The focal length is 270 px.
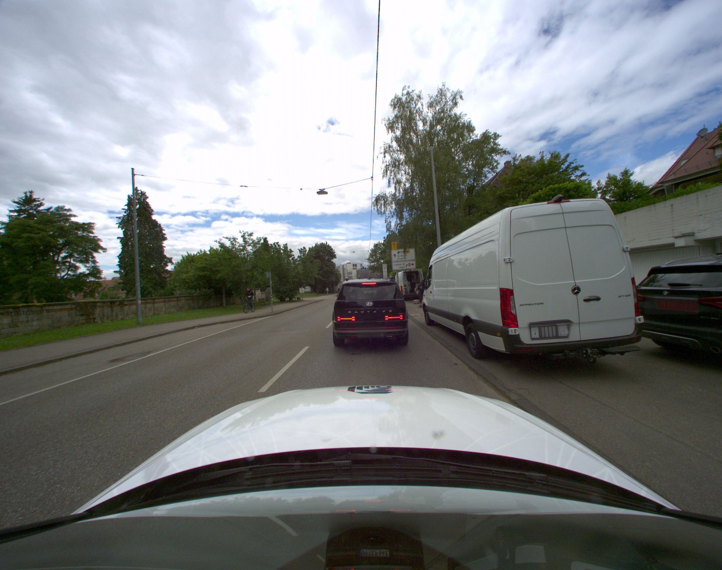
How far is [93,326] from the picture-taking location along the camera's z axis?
45.7 ft

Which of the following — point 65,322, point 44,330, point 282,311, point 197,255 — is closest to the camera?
point 44,330

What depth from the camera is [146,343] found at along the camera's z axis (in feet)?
31.8

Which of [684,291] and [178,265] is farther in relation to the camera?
[178,265]

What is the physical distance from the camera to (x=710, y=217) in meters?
7.22

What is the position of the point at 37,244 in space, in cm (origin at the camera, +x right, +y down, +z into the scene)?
(-4026, -468, 3314)

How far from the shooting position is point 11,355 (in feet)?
26.5

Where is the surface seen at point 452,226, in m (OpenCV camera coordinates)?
(5.73, -3.74, 17.87)

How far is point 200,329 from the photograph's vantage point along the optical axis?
1290cm

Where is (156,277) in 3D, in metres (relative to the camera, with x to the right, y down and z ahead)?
(-34.83, -1.00, 44.93)

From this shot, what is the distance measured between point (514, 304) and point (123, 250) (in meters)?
57.6

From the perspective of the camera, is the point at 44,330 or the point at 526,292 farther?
the point at 44,330

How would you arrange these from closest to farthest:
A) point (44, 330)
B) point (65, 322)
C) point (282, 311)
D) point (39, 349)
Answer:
point (39, 349) < point (44, 330) < point (65, 322) < point (282, 311)

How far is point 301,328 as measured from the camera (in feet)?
33.5

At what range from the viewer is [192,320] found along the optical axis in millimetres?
15931

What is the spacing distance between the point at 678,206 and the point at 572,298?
7.87 meters

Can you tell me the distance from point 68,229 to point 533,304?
53.4 meters

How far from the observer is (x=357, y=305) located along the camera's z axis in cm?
618

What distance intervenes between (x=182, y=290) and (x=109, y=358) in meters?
22.5

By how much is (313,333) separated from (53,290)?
158 feet

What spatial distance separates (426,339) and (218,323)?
12168 millimetres

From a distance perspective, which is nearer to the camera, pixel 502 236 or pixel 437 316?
pixel 502 236

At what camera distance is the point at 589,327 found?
3.89 metres
